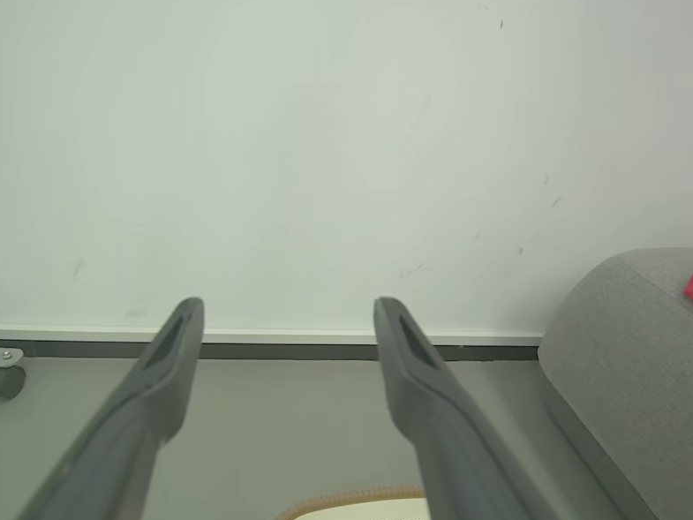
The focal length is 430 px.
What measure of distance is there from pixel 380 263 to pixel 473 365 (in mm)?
318

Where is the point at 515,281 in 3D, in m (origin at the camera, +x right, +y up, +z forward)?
(0.309, -0.041, 0.837)

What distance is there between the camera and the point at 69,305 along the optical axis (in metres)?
0.66

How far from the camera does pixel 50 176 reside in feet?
1.85

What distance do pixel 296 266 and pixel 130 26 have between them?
0.41 meters

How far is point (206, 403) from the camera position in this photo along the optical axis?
2.246 ft

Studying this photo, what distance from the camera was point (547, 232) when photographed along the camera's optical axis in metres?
0.80

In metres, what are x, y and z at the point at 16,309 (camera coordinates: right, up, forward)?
(-0.551, -0.080, 0.639)

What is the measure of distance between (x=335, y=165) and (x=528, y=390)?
0.57 m

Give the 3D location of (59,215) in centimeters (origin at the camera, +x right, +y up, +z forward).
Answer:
(-42.6, 6.9, 59.1)

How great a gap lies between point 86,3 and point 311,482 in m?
0.70

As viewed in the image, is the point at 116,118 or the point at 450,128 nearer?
the point at 116,118

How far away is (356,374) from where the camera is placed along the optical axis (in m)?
0.81

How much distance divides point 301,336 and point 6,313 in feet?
1.68

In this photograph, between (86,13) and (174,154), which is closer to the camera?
(86,13)

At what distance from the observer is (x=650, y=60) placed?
69.1cm

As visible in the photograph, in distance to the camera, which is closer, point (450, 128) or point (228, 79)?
point (228, 79)

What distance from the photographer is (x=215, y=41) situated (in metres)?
0.55

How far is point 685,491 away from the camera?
510mm

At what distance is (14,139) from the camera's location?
0.53 m

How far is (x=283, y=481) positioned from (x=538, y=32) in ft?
2.37
